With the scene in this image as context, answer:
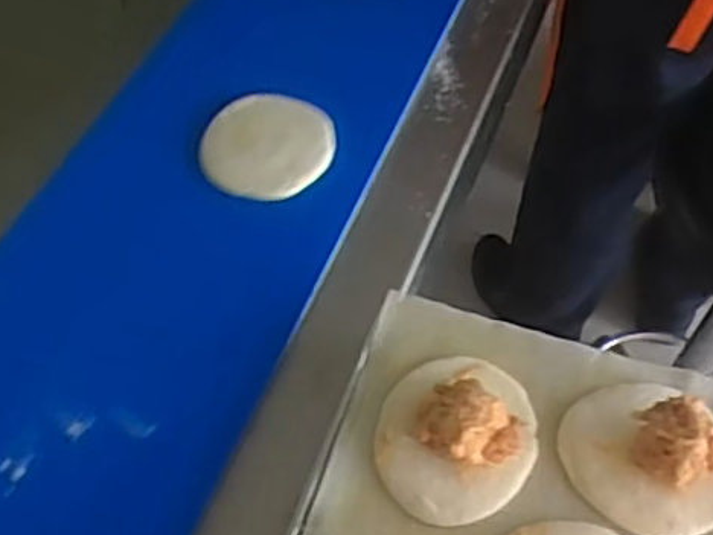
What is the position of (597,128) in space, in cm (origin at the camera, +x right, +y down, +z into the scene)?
(26.2, -15.0, 95.8)

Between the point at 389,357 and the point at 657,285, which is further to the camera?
the point at 657,285

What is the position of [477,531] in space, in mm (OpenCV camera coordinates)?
(63, 137, 463)

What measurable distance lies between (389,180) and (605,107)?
1.329 feet

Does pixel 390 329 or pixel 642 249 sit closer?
pixel 390 329

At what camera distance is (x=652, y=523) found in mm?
460

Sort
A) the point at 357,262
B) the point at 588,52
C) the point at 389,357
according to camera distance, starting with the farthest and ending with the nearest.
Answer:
the point at 588,52
the point at 357,262
the point at 389,357

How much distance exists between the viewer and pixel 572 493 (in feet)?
1.566

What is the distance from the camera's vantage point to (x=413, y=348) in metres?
0.515

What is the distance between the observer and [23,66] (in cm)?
164.6

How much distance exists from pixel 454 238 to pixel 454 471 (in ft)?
3.548

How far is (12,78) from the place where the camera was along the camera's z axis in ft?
5.364

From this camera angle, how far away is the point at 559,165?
43.08 inches

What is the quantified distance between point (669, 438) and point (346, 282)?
0.220 m

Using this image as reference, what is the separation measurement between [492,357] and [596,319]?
954 mm

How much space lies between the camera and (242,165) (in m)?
0.612

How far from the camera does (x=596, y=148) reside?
98.9 cm

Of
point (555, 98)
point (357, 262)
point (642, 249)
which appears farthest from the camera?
point (642, 249)

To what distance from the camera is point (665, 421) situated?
46.3 cm

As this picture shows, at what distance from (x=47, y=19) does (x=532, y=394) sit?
1.406 meters

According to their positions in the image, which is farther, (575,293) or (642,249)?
(642,249)

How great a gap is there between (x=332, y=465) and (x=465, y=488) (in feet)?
0.234

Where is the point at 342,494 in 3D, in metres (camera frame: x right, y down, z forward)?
(-0.007, 0.118, 0.469)
